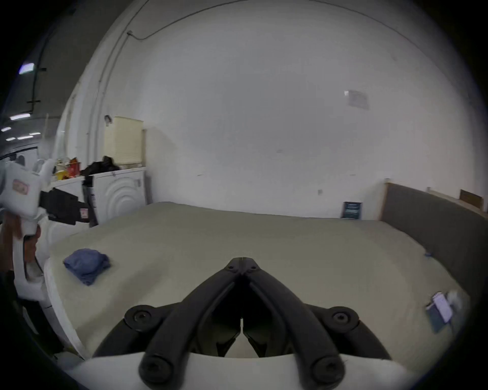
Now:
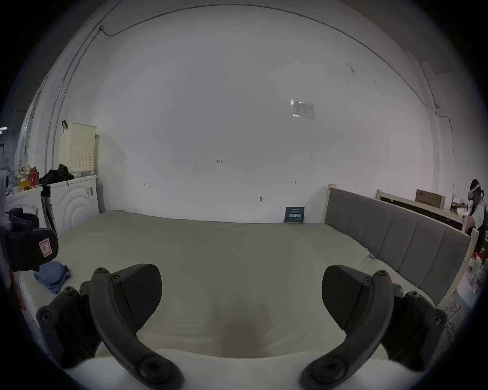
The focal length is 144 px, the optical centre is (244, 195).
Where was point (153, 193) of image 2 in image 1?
[206, 185]
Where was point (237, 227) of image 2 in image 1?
[295, 221]
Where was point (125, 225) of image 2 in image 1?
[176, 216]
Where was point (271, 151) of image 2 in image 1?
[329, 142]
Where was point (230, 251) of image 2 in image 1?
[292, 244]
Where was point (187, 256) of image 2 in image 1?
[247, 248]
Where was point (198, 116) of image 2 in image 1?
[251, 107]
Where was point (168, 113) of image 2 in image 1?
[219, 105]
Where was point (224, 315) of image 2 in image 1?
hidden
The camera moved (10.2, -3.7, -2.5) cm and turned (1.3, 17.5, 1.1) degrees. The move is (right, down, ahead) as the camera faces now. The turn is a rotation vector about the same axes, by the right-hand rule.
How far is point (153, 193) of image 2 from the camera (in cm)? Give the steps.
In image 1: (206, 185)
Lens distortion: too large to triangulate
Depth by eye ~ 107.5 cm
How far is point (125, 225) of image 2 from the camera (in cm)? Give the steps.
In image 1: (176, 216)
Lens distortion: too large to triangulate
Depth by eye ~ 79.6 cm
